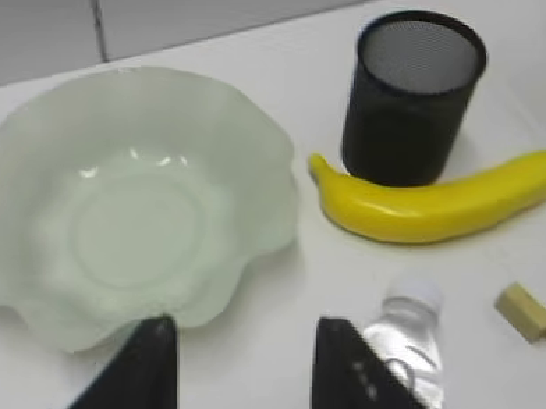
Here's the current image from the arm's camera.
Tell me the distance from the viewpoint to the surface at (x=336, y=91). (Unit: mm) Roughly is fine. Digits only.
550
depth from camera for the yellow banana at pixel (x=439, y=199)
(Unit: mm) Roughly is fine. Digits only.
447
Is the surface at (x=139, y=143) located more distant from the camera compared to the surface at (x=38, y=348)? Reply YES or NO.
YES
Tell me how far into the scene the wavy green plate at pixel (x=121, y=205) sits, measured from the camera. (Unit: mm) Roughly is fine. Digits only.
474
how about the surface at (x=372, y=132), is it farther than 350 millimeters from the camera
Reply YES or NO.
YES
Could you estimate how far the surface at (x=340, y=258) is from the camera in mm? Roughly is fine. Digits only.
455
